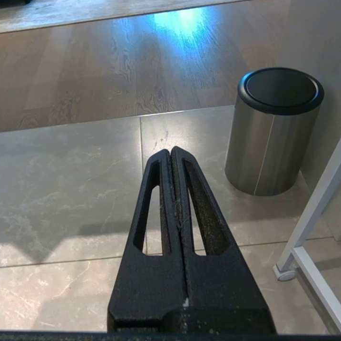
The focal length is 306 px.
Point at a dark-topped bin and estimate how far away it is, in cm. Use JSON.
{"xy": [275, 130], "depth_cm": 74.8}
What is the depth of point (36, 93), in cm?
140.9
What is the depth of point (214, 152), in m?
1.060
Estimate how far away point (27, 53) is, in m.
1.676
